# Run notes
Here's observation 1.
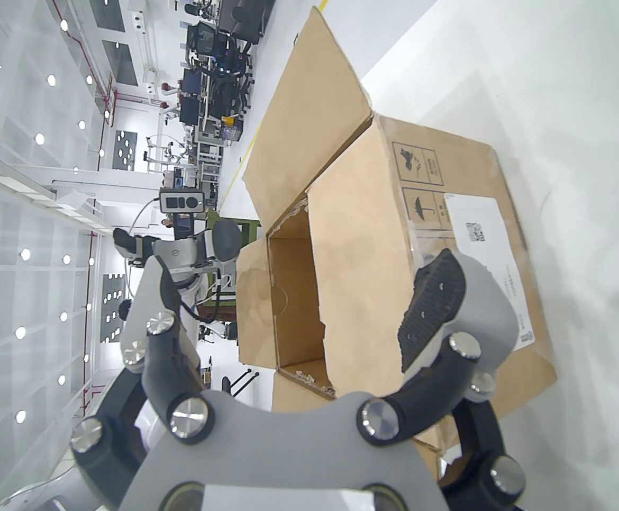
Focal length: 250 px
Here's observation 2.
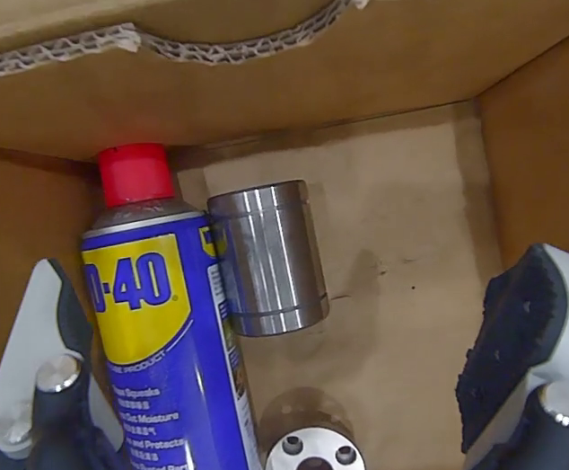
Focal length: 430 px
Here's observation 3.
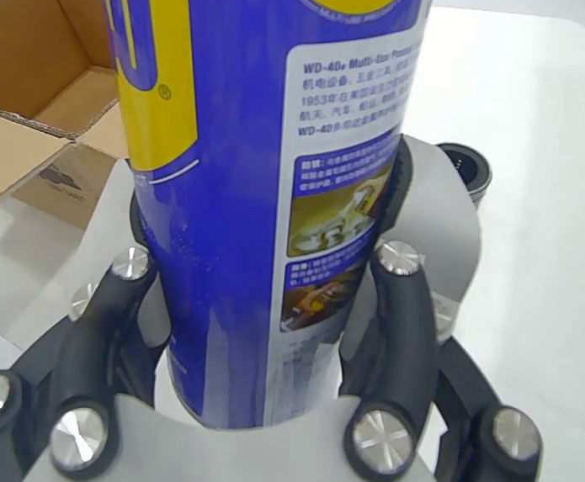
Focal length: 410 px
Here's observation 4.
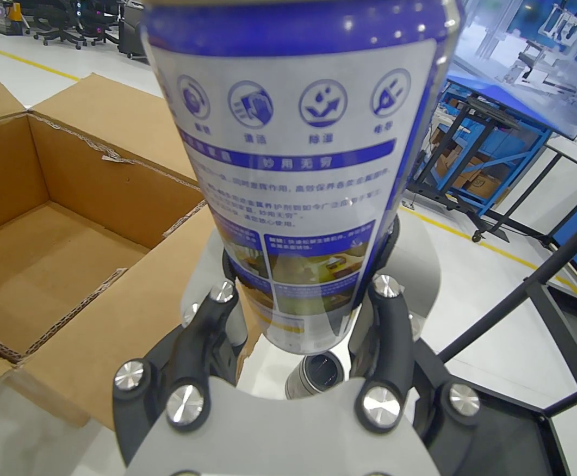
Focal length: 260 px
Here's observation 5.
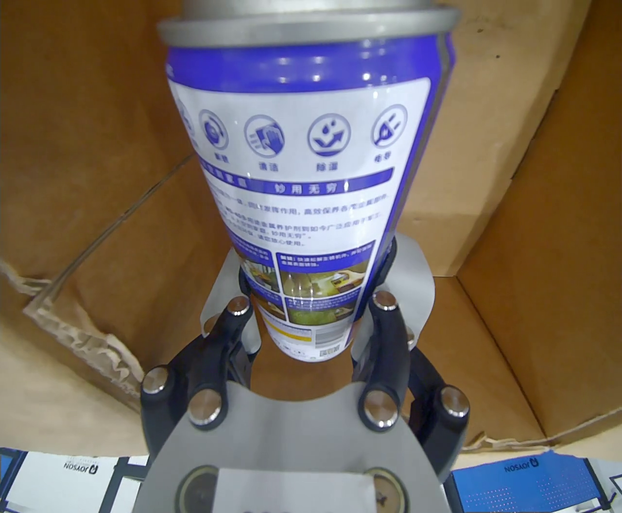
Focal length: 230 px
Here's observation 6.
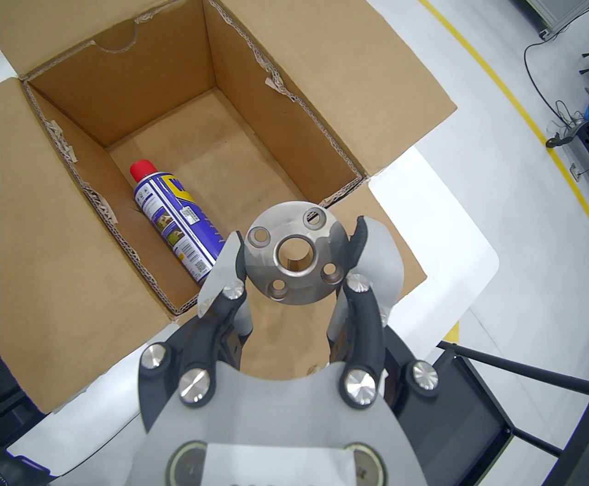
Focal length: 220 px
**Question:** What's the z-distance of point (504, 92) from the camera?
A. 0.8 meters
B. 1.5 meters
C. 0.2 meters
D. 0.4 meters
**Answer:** B

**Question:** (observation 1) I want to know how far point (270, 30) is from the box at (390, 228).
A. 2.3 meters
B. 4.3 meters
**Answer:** B

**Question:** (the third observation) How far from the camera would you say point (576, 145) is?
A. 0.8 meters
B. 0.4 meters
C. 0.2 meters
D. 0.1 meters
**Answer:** B

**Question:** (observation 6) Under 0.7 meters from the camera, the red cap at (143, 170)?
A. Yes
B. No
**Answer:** A

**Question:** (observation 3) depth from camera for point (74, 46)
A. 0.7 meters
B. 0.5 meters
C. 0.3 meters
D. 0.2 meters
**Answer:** B

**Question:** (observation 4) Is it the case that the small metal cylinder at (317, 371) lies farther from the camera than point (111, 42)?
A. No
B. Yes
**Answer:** A

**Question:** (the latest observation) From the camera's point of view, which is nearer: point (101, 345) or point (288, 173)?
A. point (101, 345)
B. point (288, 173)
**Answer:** A

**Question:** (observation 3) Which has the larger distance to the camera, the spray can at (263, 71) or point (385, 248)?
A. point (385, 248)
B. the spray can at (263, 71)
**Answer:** A

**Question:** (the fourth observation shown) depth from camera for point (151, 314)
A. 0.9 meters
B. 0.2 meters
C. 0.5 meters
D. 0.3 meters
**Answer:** B

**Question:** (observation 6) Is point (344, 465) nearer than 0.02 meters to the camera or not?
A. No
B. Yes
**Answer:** A

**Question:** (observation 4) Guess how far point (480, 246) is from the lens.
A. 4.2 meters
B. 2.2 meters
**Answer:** B

